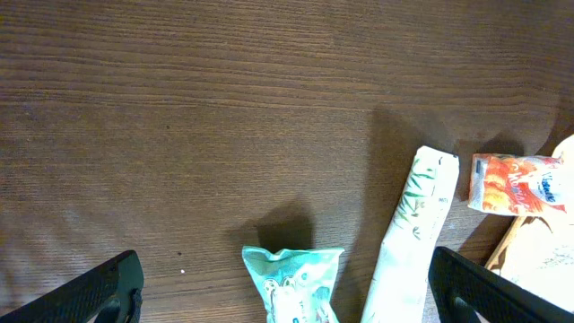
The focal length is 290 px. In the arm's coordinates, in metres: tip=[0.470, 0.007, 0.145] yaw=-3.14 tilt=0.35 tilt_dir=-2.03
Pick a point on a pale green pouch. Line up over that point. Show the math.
Pale green pouch: at (293, 274)
Going straight down, the gripper lands at: (257, 175)
Offset right in the picture: about 0.027 m
Offset up in the picture: about -0.073 m
Picture right, in the arm's axes = (cos(yaw), sin(yaw)) = (cos(-3.14), sin(-3.14)) = (-1.000, -0.002)
Picture up, in the arm's axes = (-sin(yaw), cos(yaw)) = (0.002, -1.000)
Move = offset right * picture right + offset up * picture up = 0.027 * (-1.000, -0.002) + (-0.073) * (0.002, -1.000) = (-0.027, 0.073) m
Goal = tip + move = (0.470, 0.007) + (-0.027, 0.073) = (0.443, 0.080) m
Length of the move = sqrt((-0.027)^2 + 0.073^2) = 0.078 m
Lined up to begin with (within 0.02 m)? 0.078 >= 0.02, so no
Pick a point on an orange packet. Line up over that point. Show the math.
Orange packet: at (518, 187)
Going straight down, the gripper lands at: (257, 175)
Offset right in the picture: about 0.231 m
Offset up in the picture: about -0.010 m
Picture right, in the arm's axes = (cos(yaw), sin(yaw)) = (cos(-3.14), sin(-3.14)) = (-1.000, -0.002)
Picture up, in the arm's axes = (-sin(yaw), cos(yaw)) = (0.002, -1.000)
Move = offset right * picture right + offset up * picture up = 0.231 * (-1.000, -0.002) + (-0.010) * (0.002, -1.000) = (-0.231, 0.010) m
Goal = tip + move = (0.470, 0.007) + (-0.231, 0.010) = (0.239, 0.017) m
Length of the move = sqrt((-0.231)^2 + 0.010^2) = 0.231 m
Lined up to begin with (within 0.02 m)? 0.231 >= 0.02, so no
